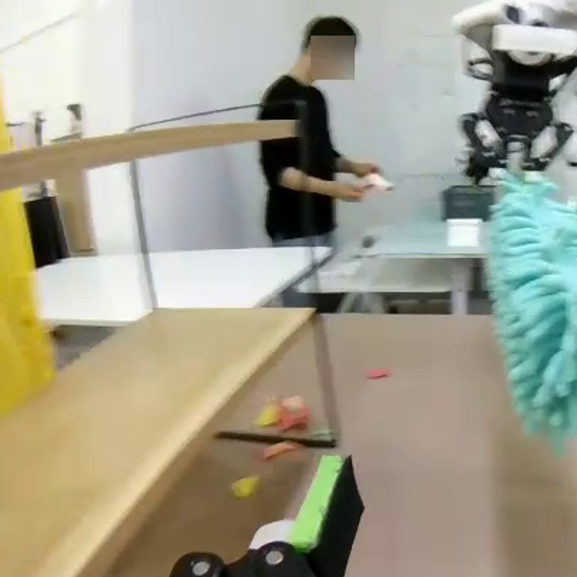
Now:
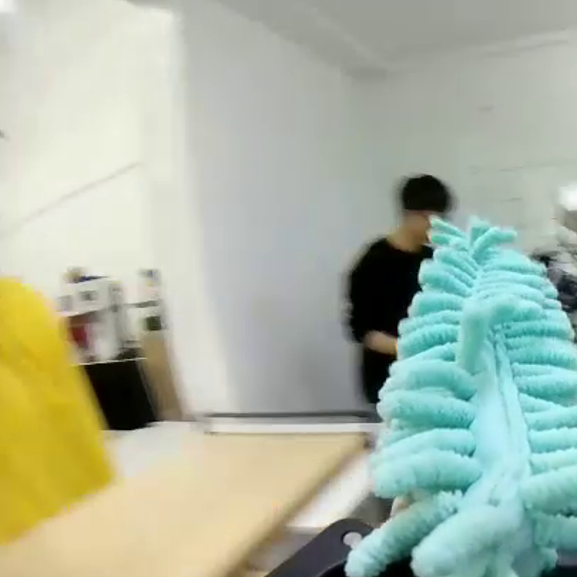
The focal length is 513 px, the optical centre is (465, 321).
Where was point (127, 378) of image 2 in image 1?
[40, 212]
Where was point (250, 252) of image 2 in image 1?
[172, 86]
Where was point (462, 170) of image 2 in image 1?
[393, 31]
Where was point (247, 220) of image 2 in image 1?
[173, 54]
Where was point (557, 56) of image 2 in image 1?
out of view
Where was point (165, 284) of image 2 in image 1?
[86, 114]
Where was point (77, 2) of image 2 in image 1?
out of view
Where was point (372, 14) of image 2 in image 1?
out of view
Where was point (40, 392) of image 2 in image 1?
out of view
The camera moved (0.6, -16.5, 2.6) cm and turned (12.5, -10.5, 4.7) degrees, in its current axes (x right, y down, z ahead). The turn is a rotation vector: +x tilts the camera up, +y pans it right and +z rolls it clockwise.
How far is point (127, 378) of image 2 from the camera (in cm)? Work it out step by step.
In image 1: (40, 212)
Lens distortion: too large to triangulate
Depth by eye ≈ 170.7 cm
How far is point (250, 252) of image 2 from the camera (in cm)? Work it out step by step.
In image 1: (172, 86)
Lens distortion: too large to triangulate
Depth by eye ≈ 200.7 cm
